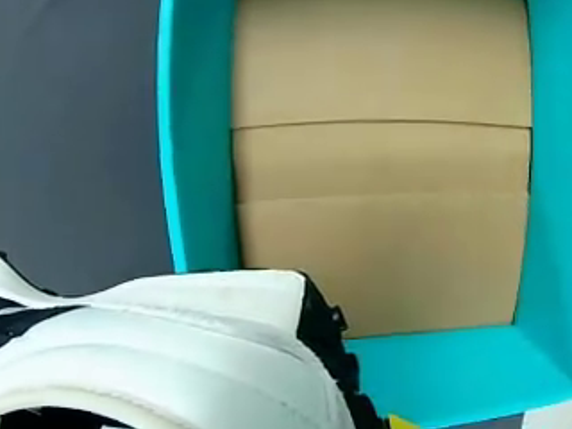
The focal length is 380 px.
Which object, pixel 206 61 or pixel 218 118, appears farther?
pixel 218 118

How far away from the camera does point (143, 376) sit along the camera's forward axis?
0.222 ft

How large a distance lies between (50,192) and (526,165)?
49.5cm

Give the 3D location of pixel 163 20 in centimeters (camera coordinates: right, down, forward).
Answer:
(-7.5, -11.4, 19.2)

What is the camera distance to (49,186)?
0.36 metres

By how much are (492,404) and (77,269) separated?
43.0cm

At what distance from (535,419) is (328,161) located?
1.66 meters

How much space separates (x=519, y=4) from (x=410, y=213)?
0.25 m

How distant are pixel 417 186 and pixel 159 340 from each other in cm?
29.2

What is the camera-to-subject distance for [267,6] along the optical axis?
1.009ft

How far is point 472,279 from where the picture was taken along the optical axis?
0.33 metres

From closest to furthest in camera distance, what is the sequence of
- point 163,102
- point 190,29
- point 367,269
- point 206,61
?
point 163,102
point 190,29
point 206,61
point 367,269

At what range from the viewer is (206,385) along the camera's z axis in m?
0.07

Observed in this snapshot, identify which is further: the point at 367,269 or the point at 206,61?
the point at 367,269

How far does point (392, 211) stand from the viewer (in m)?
0.33

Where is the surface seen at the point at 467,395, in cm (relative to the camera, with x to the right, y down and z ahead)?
(13.8, 13.9, 24.1)

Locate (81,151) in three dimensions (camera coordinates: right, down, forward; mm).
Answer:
(-217, -74, 353)

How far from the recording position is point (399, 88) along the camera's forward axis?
1.017 ft

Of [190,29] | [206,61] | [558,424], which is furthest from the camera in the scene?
[558,424]

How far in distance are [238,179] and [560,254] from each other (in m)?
0.29

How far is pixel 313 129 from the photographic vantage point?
1.064 ft

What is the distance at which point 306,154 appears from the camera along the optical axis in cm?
32.9
